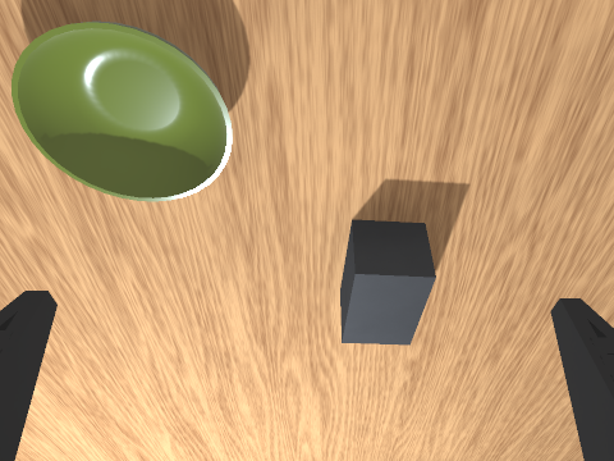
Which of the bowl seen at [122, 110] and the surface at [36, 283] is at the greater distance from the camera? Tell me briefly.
The surface at [36, 283], by depth.
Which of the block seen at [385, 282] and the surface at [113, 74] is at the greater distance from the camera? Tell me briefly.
The block seen at [385, 282], by depth.
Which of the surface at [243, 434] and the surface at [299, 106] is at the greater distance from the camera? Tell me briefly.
The surface at [243, 434], by depth.
